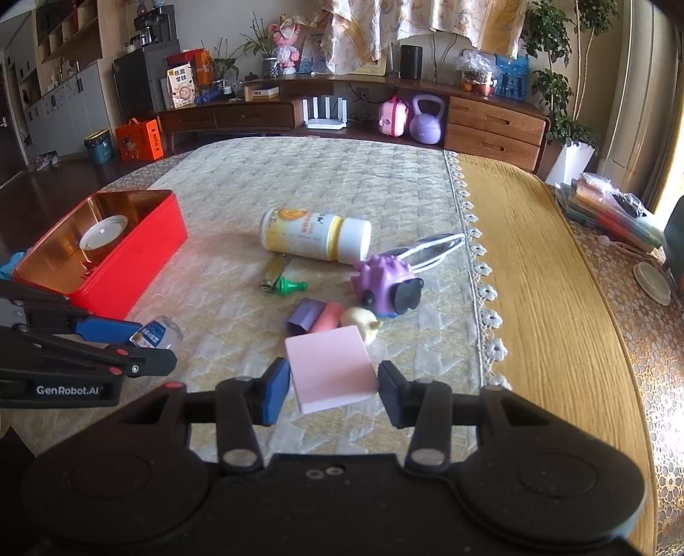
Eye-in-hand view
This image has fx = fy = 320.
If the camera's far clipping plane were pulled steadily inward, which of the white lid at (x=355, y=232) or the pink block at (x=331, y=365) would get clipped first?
the white lid
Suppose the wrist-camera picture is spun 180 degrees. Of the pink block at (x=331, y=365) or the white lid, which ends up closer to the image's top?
the pink block
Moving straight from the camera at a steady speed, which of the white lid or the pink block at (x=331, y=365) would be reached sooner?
the pink block
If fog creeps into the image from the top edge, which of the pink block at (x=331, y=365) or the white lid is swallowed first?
the white lid
